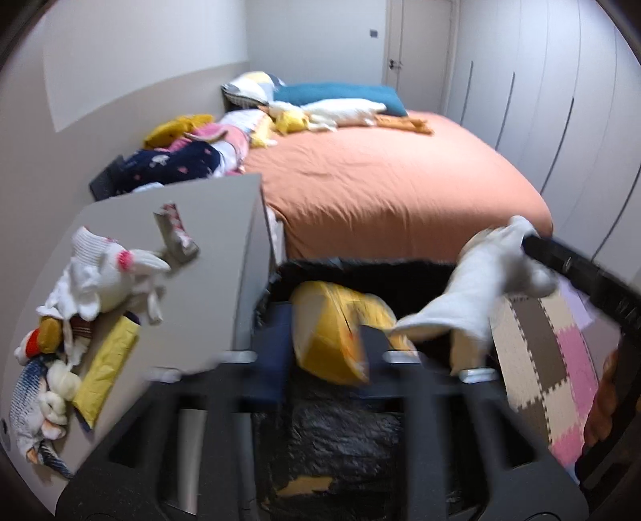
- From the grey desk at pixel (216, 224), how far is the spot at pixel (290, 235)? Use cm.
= 54.8
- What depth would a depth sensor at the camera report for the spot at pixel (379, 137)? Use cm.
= 130.5
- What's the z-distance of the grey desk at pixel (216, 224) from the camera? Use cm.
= 32.8
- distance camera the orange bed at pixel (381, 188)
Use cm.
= 93.9
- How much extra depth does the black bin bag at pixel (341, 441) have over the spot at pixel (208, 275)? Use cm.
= 9.9
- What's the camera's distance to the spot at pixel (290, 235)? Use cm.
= 87.4
